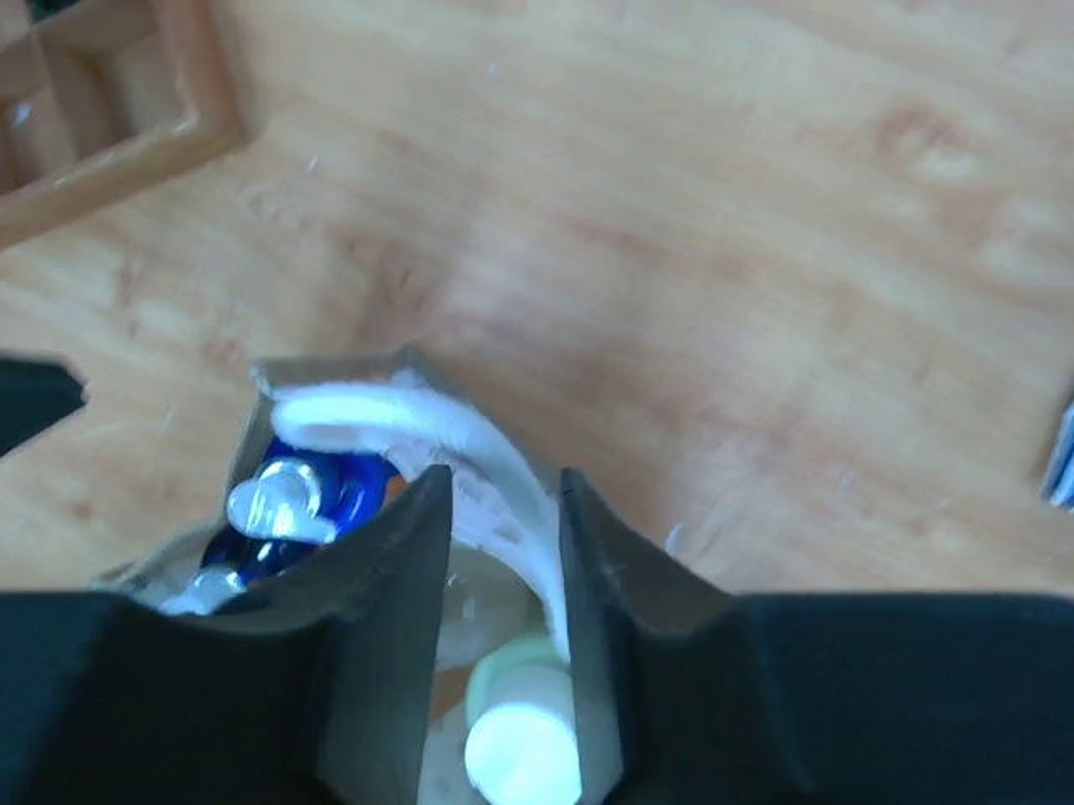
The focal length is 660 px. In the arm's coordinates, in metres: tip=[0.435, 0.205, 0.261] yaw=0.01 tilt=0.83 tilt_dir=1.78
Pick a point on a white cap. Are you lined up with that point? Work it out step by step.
White cap: pixel (521, 758)
Going straight down, the gripper lands at: (510, 478)
Offset right in the picture: about -0.015 m
Offset up in the picture: about -0.122 m
Picture right, in the arm's axes = (cos(yaw), sin(yaw)) = (cos(0.01), sin(0.01)) = (1.000, 0.010)
Picture up, in the arm's axes = (-sin(yaw), cos(yaw)) = (-0.010, 1.000)
Move = offset right * picture right + offset up * picture up = -0.015 * (1.000, 0.010) + (-0.122) * (-0.010, 1.000) = (-0.014, -0.122) m
New position = tip + move = (0.435, 0.205) + (-0.014, -0.122) = (0.421, 0.083) m
Length of the move = sqrt((-0.014)^2 + (-0.122)^2) = 0.123 m
Lined up (within 0.02 m)? 0.123 >= 0.02, so no
